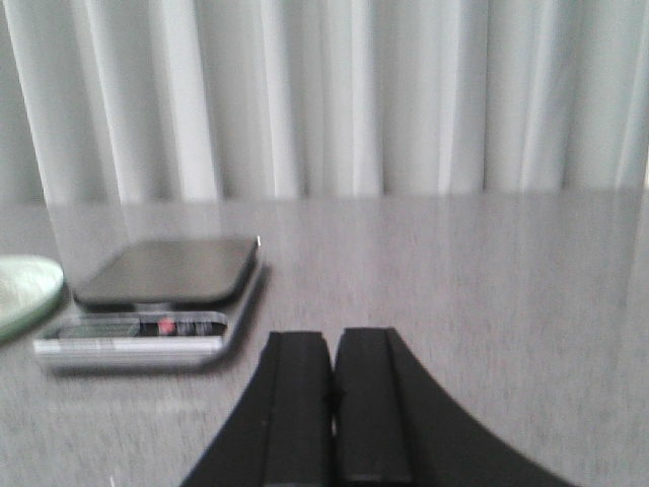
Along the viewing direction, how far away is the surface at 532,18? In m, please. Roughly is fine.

0.71 m

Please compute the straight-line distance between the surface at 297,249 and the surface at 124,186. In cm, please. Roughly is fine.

40 cm

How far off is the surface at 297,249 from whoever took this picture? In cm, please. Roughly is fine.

60 cm

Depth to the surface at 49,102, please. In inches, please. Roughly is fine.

31 in

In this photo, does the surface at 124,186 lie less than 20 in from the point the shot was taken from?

No

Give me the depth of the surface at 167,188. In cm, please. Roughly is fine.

86 cm

